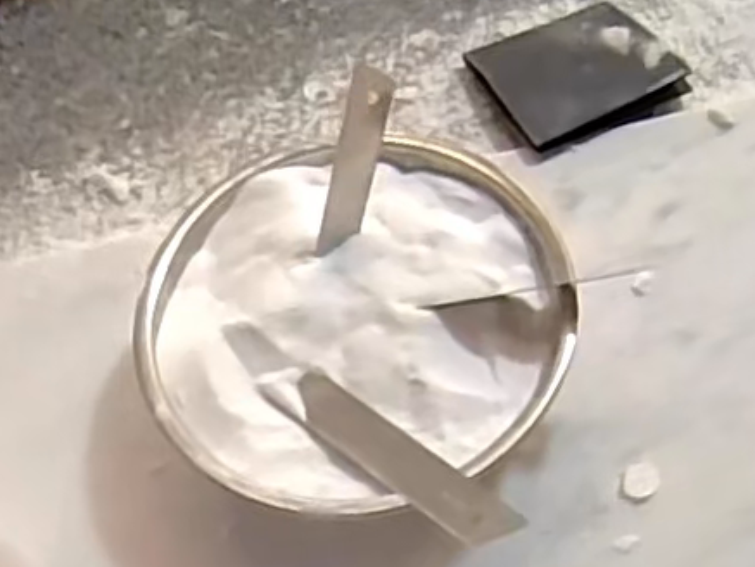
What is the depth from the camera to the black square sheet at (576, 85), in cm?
48.7
